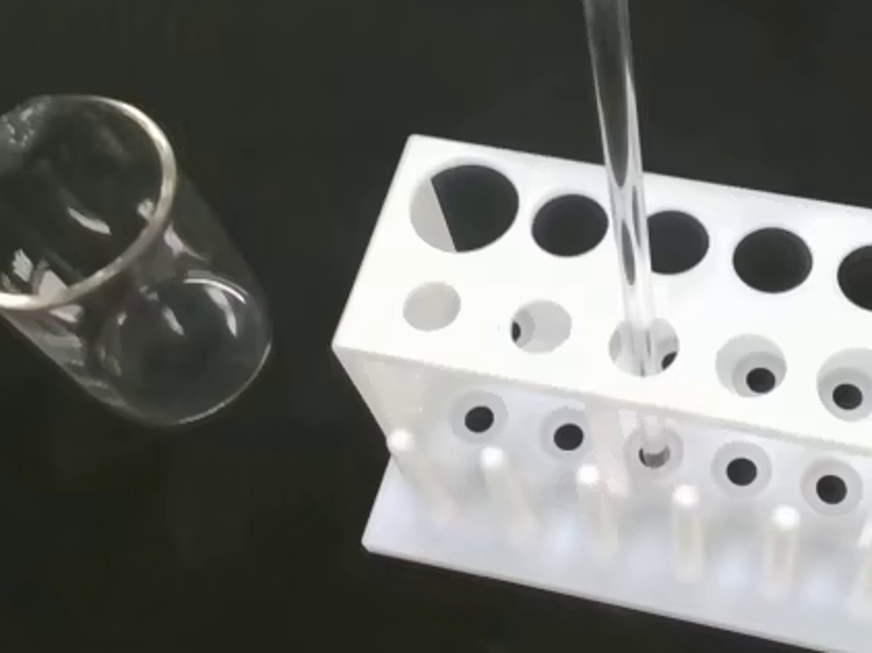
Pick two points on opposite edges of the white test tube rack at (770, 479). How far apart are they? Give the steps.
Actual span ≈ 13.1 cm
Edge pixels: (745, 633), (815, 203)
Span in pixels = √((815 - 745)² + (633 - 203)²) = 436 px
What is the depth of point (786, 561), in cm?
34.9
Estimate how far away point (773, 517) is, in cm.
32.7
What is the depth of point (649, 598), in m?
0.382
